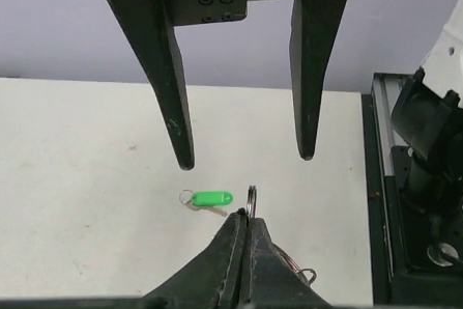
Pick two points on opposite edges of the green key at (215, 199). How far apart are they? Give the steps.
Actual size ≈ 4.8 cm
Edges: (192, 199), (232, 199)
Size in pixels = 232 - 192 = 40 px
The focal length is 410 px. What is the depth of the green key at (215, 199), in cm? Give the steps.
Distance = focal length × actual size / size in pixels = 410 × 4.8 / 40 = 49.2 cm
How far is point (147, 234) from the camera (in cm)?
44.6
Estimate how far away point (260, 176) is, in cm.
51.3
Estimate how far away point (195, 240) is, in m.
0.439
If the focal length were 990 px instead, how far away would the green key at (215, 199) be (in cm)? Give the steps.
Distance = focal length × actual size / size in pixels = 990 × 4.8 / 40 = 118.8 cm
